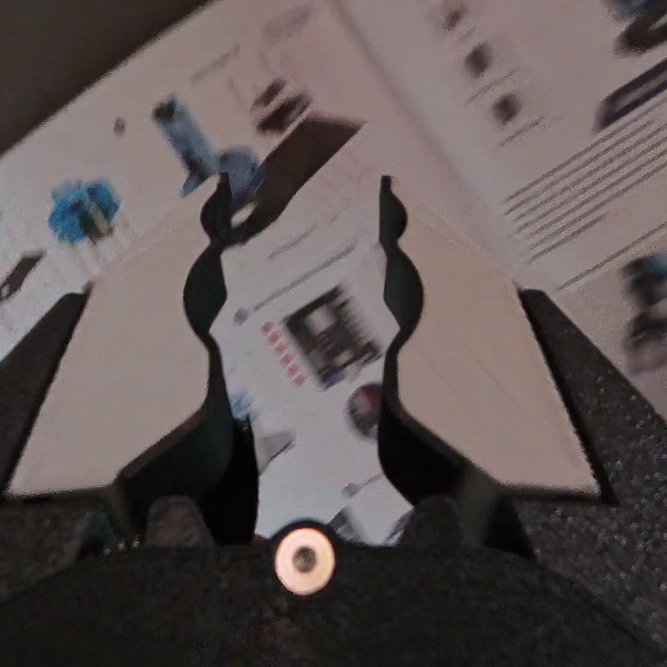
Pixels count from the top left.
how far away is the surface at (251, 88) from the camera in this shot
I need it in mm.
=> 182 mm
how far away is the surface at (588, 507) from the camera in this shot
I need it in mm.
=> 67 mm
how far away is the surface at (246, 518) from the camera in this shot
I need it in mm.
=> 235 mm
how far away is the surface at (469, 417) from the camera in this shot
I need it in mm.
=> 75 mm
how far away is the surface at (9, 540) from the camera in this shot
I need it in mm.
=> 61 mm
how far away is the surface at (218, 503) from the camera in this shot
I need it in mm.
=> 233 mm
